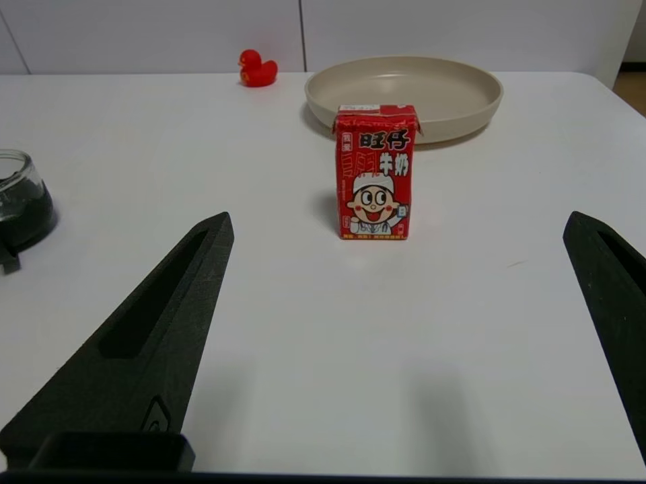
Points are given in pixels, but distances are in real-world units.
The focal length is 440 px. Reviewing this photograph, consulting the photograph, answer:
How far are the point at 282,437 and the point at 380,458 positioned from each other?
0.151ft

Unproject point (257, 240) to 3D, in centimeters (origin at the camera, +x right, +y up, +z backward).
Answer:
(-4.7, 0.1, -32.3)

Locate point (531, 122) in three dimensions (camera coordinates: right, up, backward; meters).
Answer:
(0.232, 0.133, -0.468)

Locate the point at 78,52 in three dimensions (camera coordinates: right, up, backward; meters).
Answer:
(-0.339, 0.265, -0.641)

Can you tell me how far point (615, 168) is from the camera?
38.1 cm

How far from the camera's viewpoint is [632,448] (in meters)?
0.184

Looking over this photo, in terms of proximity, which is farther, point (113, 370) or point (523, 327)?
point (523, 327)

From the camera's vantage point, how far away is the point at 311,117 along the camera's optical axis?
19.63 inches

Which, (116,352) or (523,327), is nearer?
(116,352)

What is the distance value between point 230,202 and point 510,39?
1.513 ft

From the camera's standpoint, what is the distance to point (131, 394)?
7.3 cm

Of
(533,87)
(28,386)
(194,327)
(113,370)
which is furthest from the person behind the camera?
(533,87)

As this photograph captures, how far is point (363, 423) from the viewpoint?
20.5 centimetres

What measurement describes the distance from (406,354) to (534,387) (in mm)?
67

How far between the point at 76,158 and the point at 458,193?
0.362 meters

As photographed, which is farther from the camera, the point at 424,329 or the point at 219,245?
the point at 424,329

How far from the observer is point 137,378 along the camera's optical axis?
76 mm

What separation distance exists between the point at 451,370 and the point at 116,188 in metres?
0.319

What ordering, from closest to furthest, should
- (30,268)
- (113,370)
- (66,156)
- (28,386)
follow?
(113,370) → (28,386) → (30,268) → (66,156)

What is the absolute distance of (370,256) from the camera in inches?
11.88

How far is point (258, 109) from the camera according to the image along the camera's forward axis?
1.726 ft

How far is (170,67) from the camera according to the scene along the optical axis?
643 millimetres
